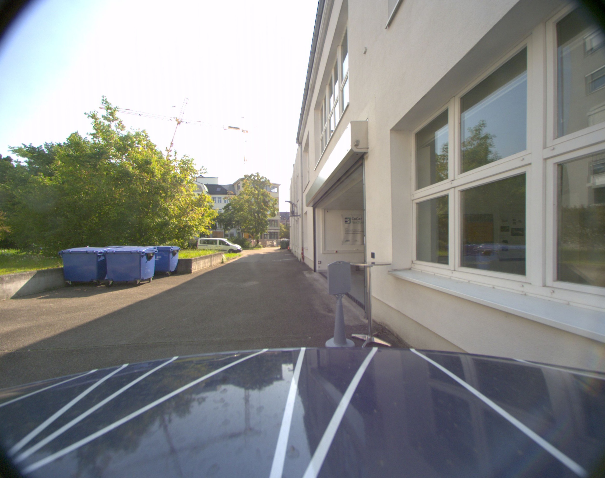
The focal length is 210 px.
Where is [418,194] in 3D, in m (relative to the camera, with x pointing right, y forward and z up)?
(1.63, 3.03, 0.67)

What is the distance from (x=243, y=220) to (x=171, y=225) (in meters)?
25.8

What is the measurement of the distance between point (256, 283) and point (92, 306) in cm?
474

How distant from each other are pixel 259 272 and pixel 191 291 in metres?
4.31

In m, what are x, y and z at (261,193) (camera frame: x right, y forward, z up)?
(-8.21, 41.43, 9.35)

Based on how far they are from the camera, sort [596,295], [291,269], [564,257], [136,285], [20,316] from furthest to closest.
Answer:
[291,269] → [136,285] → [20,316] → [596,295] → [564,257]

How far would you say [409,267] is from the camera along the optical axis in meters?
3.15

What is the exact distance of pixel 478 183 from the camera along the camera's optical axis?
2065 mm

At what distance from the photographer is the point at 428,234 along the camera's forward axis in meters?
3.18

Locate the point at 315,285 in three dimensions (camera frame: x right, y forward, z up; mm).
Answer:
(445, 8009, -1642)

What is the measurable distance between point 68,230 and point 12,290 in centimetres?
544

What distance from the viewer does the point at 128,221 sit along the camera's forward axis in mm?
10779

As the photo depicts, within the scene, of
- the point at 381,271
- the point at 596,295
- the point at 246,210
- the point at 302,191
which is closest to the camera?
the point at 381,271

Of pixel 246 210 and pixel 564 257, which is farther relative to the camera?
pixel 246 210

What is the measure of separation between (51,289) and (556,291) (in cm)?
1126

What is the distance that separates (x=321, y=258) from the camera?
33.8ft

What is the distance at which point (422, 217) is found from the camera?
126 inches

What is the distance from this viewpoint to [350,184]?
577 cm

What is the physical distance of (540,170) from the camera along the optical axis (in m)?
1.56

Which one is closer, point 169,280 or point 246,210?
point 169,280

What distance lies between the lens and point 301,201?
47.7ft

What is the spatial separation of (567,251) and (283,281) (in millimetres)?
7995

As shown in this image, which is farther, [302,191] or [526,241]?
[302,191]
